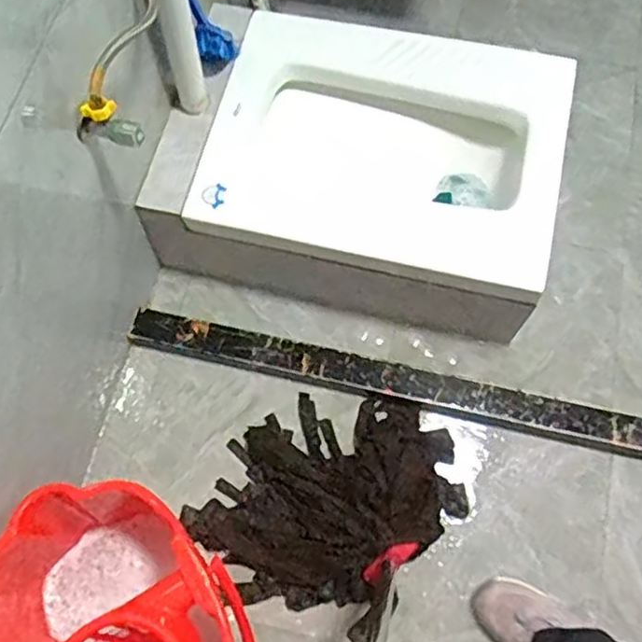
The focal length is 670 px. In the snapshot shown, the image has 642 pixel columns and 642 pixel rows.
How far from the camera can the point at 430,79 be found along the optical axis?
3.988ft

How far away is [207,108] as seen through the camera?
1214 mm

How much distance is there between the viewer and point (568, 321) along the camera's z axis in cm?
125.4

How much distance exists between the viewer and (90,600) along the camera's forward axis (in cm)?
100.7

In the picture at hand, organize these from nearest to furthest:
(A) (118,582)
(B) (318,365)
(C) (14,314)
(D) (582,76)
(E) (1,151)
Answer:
(E) (1,151), (C) (14,314), (A) (118,582), (B) (318,365), (D) (582,76)

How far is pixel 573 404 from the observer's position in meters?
1.13

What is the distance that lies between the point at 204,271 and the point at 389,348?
0.38 metres

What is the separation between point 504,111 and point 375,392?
21.77 inches

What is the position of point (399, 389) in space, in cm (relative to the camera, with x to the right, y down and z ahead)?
(13.7, 11.9, 117.0)

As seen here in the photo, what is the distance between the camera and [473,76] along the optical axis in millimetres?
1200

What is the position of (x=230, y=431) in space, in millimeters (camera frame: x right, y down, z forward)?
(-158, 194, 1175)

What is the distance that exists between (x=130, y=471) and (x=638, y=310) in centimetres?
97.7

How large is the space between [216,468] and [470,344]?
0.51 metres

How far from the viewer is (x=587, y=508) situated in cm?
113.3

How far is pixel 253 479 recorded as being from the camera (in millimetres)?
1144

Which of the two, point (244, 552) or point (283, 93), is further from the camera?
point (283, 93)

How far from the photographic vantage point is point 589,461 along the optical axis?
1.15 metres

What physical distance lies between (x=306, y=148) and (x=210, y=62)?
0.24 metres

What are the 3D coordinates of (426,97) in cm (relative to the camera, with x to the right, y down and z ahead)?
(19.4, -40.9, 123.4)

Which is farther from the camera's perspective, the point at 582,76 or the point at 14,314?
the point at 582,76

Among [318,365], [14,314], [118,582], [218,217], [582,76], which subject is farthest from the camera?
[582,76]

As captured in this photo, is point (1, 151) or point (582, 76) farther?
point (582, 76)

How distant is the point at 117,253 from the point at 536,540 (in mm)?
846
